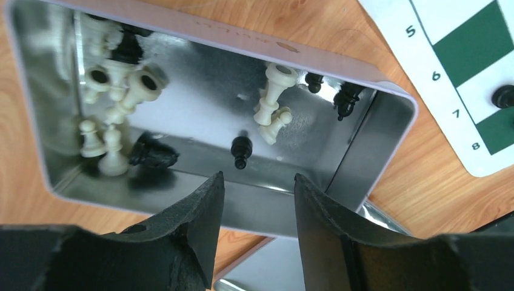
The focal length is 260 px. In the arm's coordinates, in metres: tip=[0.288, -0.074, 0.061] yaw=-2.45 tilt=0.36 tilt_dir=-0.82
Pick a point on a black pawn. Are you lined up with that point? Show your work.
Black pawn: pixel (241, 142)
Going straight down, the gripper lands at: (261, 137)
Gap right in the image ≈ -0.015 m
Gap up in the image ≈ -0.004 m
Image right, in the arm's axes = (cos(yaw), sin(yaw)) = (cos(-2.45), sin(-2.45)) = (-0.770, -0.638)
Image up, in the arm's axes = (-sin(yaw), cos(yaw)) = (0.638, -0.770)
Move = gap right * image right + gap up * image up = -0.015 * (-0.770, -0.638) + (-0.004) * (0.638, -0.770) = (0.009, 0.013) m
New position = tip + move = (0.288, -0.074) + (0.009, 0.013) = (0.297, -0.061) m
Length of the move = sqrt(0.009^2 + 0.013^2) = 0.016 m
Lined up (within 0.02 m)? 0.016 < 0.02, so yes
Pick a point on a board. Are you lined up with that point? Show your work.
Board: pixel (448, 36)
Going straight down, the gripper lands at: (261, 137)
Gap right in the image ≈ 0.112 m
Gap up in the image ≈ 0.071 m
Image right, in the arm's axes = (cos(yaw), sin(yaw)) = (cos(-2.45), sin(-2.45)) = (-0.770, -0.638)
Image up, in the arm's axes = (-sin(yaw), cos(yaw)) = (0.638, -0.770)
Move = gap right * image right + gap up * image up = 0.112 * (-0.770, -0.638) + 0.071 * (0.638, -0.770) = (-0.041, -0.126) m
New position = tip + move = (0.288, -0.074) + (-0.041, -0.126) = (0.247, -0.200) m
Length of the move = sqrt((-0.041)^2 + (-0.126)^2) = 0.133 m
Lined up (within 0.02 m)? 0.133 >= 0.02, so no
